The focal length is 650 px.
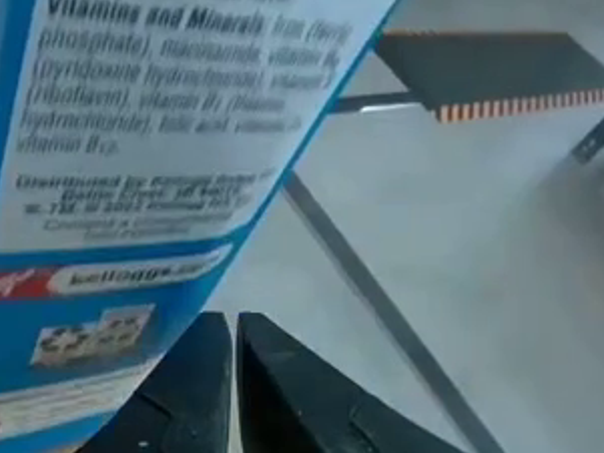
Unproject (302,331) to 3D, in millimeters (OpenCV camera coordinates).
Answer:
(-7, 233, 1466)

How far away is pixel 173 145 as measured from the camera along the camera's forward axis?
73 millimetres

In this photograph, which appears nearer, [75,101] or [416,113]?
[75,101]

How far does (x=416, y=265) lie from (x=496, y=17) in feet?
5.881

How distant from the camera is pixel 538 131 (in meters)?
2.583

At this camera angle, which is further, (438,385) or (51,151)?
(438,385)

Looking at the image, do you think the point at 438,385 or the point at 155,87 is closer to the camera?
the point at 155,87

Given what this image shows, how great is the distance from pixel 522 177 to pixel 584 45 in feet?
4.462

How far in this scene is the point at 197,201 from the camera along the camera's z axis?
0.269 feet

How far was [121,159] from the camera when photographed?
0.232ft

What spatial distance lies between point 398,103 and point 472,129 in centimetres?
29.0

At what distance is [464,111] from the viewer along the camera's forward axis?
7.951ft

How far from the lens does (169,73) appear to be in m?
0.065

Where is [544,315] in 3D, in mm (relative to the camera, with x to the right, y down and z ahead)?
(637, 240, 1886)

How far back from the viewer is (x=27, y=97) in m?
0.059

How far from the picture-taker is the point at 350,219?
5.851 ft

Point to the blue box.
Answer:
(129, 143)

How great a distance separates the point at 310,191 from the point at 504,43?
1598 mm
